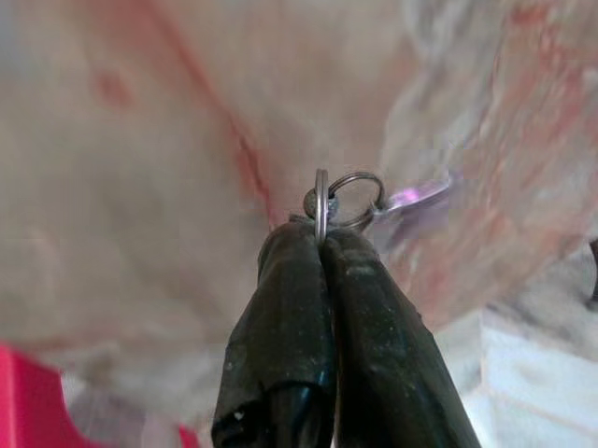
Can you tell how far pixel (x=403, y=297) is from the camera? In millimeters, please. 66 millimeters.
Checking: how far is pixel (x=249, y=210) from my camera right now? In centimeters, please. 17.0 centimeters.
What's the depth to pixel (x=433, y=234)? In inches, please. 10.7 inches.
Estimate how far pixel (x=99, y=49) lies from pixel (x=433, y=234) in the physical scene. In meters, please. 0.235 meters.
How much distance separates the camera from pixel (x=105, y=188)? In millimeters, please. 131 millimeters.
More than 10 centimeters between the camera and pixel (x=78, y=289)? Yes.
